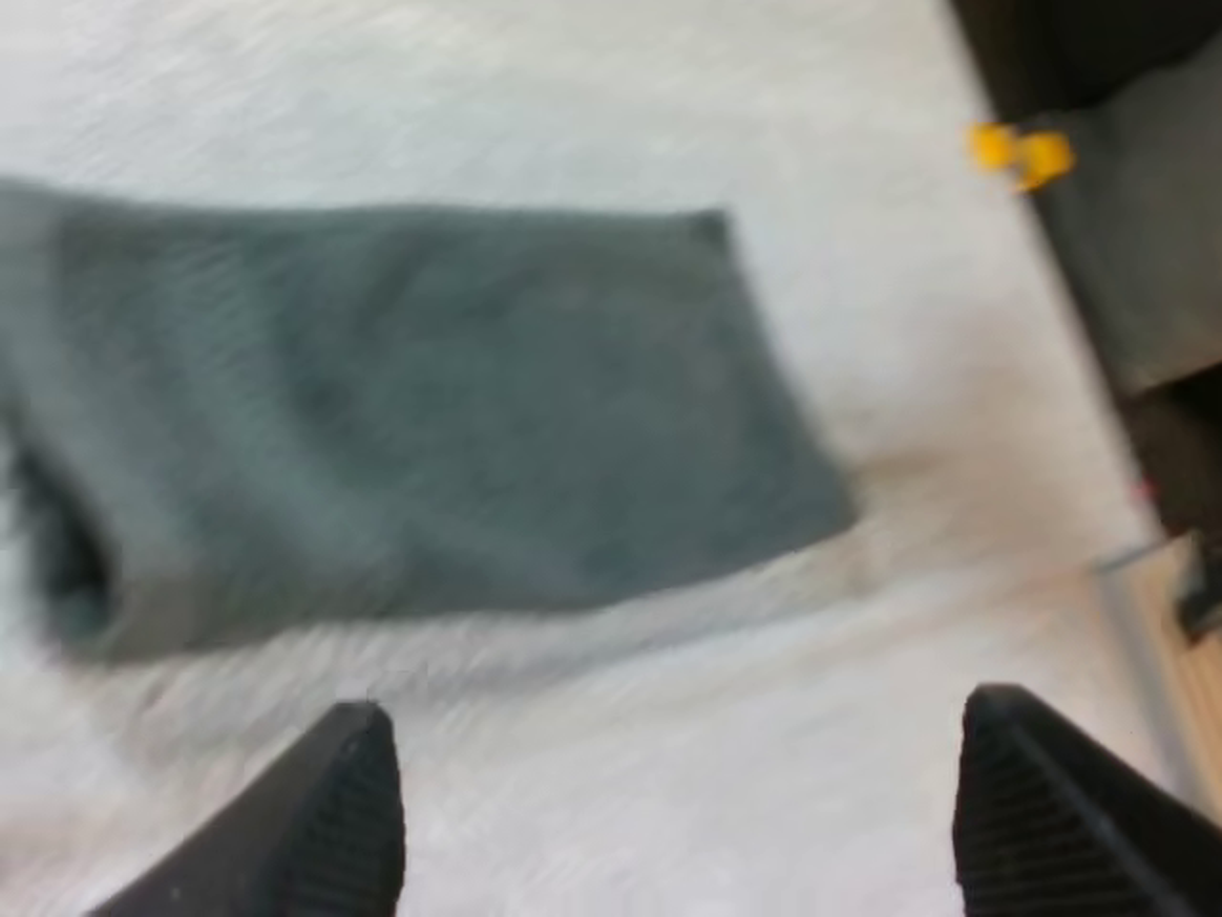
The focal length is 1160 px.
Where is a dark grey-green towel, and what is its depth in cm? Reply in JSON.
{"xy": [371, 411], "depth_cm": 34.9}
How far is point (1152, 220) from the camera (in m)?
1.197
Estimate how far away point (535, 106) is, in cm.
44.1
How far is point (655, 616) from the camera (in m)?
0.397
